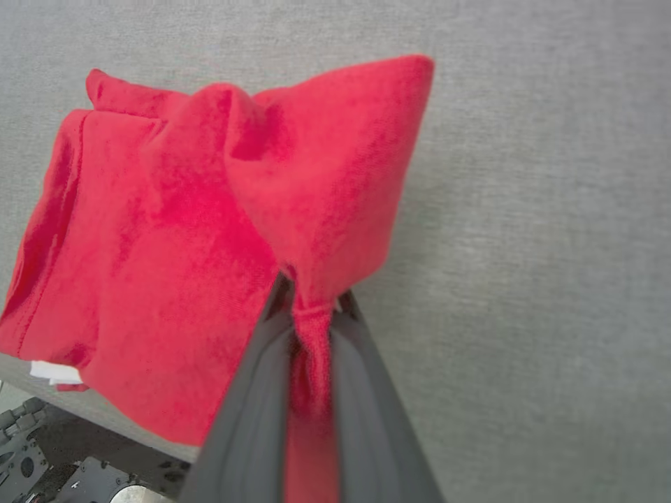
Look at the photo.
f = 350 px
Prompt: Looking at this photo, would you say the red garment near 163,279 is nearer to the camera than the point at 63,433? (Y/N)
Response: Y

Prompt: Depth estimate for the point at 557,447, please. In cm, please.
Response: Roughly 14.4 centimeters from the viewpoint.

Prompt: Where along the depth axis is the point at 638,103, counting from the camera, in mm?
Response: Roughly 157 millimeters.

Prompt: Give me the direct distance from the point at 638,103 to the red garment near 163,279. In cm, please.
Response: Roughly 23.4 centimeters in a straight line.

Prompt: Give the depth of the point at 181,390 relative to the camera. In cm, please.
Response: 15.1 centimeters, roughly.

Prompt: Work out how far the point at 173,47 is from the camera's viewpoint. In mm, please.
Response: The point at 173,47 sits about 220 millimeters away.

